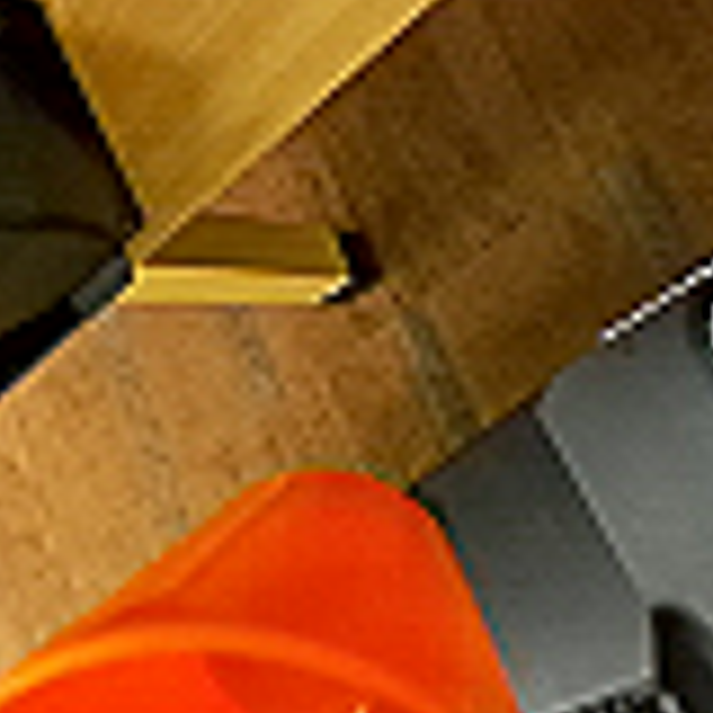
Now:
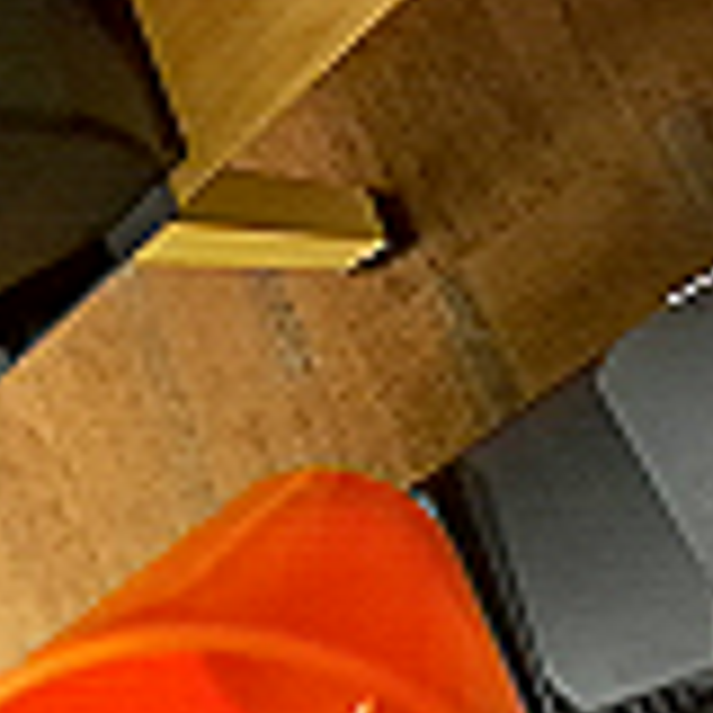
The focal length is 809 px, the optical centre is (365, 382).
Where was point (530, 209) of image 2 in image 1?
[485, 247]
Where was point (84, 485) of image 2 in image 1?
[58, 513]
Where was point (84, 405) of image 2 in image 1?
[59, 433]
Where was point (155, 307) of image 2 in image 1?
[130, 340]
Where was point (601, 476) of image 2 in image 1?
[545, 501]
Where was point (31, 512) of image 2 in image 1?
[5, 540]
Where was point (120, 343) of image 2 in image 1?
[95, 373]
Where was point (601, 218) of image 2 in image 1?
[551, 257]
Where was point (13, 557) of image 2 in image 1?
out of view
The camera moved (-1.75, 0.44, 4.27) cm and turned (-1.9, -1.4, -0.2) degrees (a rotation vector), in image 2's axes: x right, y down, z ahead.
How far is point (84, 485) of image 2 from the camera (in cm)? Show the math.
Match in image 1: (58, 513)
Lens distortion: small
With the camera's turn undone = (58, 513) rotated by (1.9, 1.4, 0.2) degrees = (81, 484)
Parallax in x = 81 - 84 = -3 px, too small to triangulate
Depth by eye ≈ 168.9 cm
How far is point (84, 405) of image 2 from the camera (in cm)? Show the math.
Match in image 1: (59, 433)
Lens distortion: small
With the camera's turn undone = (59, 433) rotated by (1.9, 1.4, 0.2) degrees = (82, 405)
Parallax in x = 82 - 84 = -2 px, too small to triangulate
Depth by eye ≈ 165.3 cm
